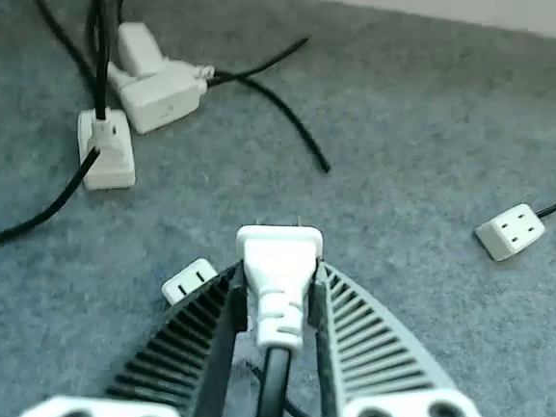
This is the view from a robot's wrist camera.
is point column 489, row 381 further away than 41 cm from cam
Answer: No
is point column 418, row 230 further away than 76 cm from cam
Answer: No
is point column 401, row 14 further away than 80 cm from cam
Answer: No
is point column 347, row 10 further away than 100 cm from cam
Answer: No
